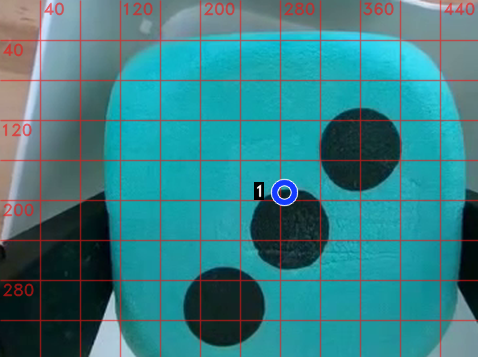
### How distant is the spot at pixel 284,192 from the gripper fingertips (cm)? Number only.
2.3

